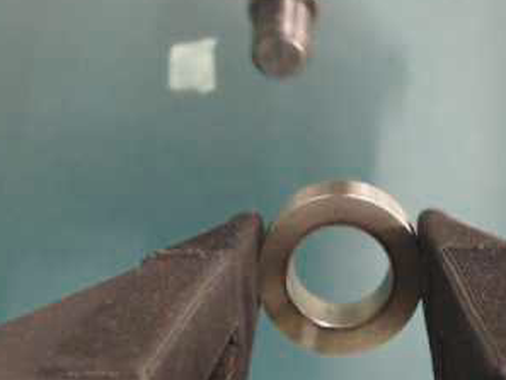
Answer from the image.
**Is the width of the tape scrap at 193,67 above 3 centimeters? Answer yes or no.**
No.

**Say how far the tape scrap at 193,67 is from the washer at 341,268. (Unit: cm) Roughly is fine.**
~7 centimeters.

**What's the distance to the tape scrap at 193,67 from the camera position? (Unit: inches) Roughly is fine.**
~11 inches.

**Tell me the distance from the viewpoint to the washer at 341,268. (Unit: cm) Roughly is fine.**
~26 centimeters.

